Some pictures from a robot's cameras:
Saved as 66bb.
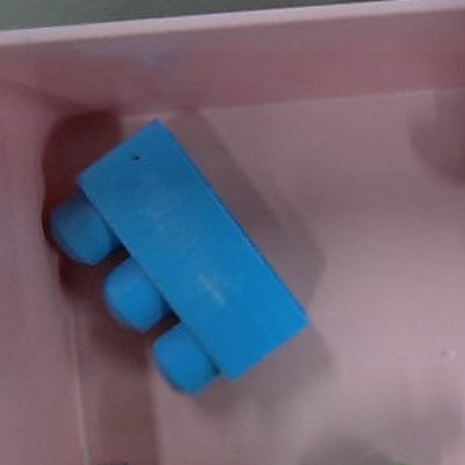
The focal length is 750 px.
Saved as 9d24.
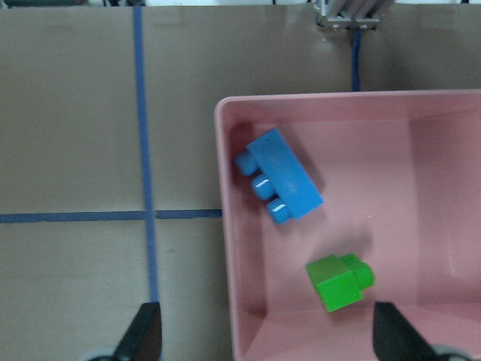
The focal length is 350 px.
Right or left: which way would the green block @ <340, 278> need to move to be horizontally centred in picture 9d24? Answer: Left
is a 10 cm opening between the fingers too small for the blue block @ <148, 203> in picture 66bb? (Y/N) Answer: N
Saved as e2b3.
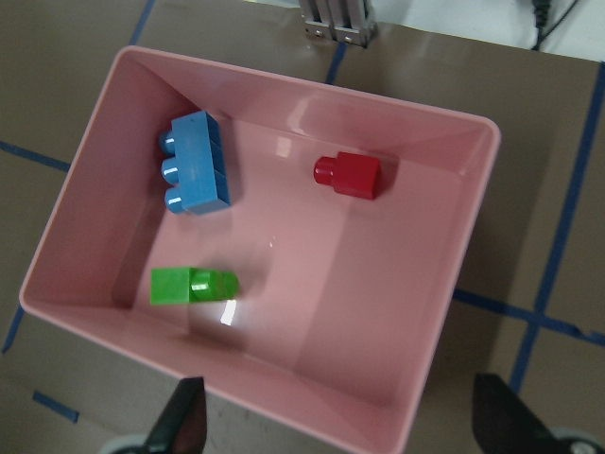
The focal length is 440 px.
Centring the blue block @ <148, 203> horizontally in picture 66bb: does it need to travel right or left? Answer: Right
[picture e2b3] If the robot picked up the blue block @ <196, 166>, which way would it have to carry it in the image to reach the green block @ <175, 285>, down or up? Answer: Down
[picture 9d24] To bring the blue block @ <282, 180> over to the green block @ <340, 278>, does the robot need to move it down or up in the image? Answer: Down
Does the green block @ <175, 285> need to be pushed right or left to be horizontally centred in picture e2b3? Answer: Right
